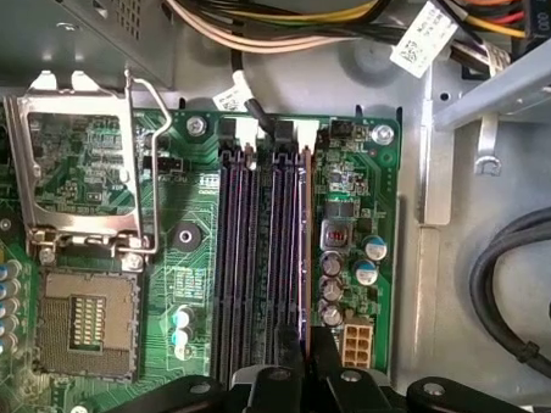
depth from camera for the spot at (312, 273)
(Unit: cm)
17.6 cm.
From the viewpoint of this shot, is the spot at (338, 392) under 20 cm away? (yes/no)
Yes.
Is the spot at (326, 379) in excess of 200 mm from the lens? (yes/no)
No.
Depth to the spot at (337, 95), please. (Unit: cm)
19.4 cm.
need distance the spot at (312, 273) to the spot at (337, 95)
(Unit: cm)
7.2 cm.
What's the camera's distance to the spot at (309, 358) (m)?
0.144 m.
